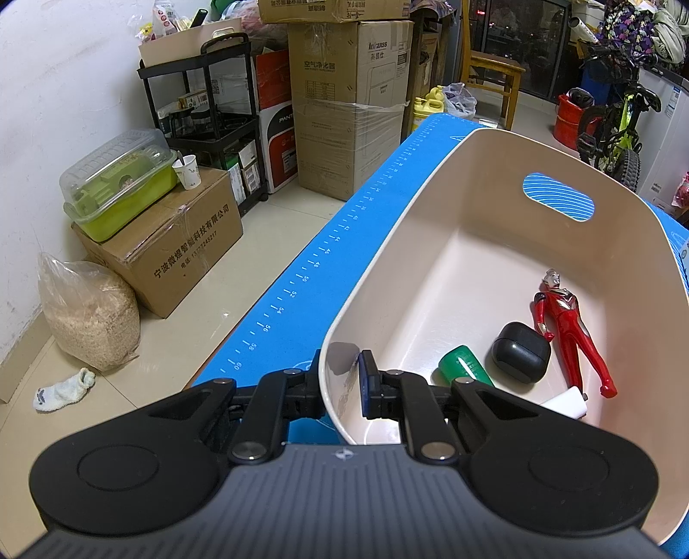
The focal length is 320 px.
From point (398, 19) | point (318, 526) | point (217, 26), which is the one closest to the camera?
point (318, 526)

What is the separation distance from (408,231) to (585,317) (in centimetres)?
22.9

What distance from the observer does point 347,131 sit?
2.934ft

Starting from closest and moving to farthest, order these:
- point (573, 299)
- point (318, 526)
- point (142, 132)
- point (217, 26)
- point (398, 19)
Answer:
point (318, 526), point (573, 299), point (217, 26), point (142, 132), point (398, 19)

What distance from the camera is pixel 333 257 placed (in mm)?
302

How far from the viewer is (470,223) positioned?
0.312m

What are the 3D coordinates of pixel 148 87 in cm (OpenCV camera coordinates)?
(-61.6, -60.2, 72.2)

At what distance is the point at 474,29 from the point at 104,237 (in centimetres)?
301.3

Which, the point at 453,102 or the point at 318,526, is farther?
the point at 453,102

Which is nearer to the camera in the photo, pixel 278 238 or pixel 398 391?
pixel 398 391

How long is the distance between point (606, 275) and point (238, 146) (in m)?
0.979

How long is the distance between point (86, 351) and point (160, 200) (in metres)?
0.443

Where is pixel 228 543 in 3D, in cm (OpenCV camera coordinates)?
(-1.8, 4.0, 3.4)

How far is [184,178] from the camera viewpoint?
2.442 ft

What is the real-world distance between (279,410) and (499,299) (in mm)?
250

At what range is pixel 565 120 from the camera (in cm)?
152.1

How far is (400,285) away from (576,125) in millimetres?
2115

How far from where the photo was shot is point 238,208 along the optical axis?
39.40 inches

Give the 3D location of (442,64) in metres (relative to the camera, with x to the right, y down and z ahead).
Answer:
(0.539, -1.222, 1.457)

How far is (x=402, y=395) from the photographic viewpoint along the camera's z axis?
3.36 inches

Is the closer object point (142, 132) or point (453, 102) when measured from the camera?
point (142, 132)

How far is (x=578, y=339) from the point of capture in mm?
213

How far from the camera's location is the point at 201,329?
0.763 metres
